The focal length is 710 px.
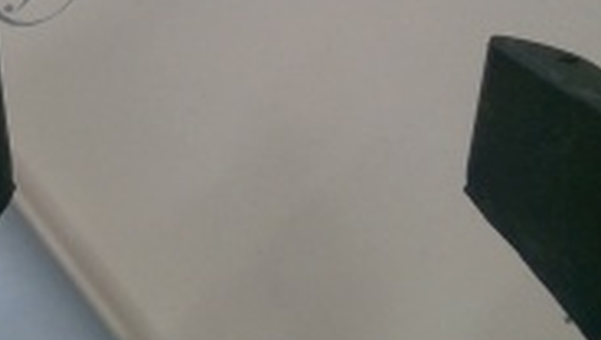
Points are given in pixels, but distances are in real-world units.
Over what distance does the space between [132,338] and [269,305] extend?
34mm

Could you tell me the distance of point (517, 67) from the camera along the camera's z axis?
0.332 ft

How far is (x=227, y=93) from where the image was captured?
0.649ft

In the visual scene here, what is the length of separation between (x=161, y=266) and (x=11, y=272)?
0.124 ft

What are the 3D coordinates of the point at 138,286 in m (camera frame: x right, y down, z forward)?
(-0.040, 0.028, 0.172)

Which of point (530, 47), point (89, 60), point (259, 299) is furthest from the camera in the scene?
point (89, 60)

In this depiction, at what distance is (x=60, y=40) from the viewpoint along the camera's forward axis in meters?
0.199

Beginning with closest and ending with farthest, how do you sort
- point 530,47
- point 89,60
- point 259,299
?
point 530,47
point 259,299
point 89,60

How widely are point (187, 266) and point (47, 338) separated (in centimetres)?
3.8

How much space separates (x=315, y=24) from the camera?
210 mm

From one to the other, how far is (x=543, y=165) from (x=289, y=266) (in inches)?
3.60

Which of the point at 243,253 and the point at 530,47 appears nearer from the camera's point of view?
the point at 530,47

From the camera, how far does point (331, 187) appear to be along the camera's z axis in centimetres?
18.9

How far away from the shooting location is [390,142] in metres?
0.197

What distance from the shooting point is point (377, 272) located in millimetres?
181

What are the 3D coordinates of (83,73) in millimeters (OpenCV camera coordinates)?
(-62, -27, 195)

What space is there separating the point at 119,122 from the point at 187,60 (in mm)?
28

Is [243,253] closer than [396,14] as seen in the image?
Yes

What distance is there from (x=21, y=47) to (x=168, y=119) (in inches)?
1.99

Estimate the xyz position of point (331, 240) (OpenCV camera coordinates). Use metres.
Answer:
(0.007, 0.017, 0.183)

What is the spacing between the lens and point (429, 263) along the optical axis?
0.603 feet

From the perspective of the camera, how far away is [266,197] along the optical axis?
0.611ft
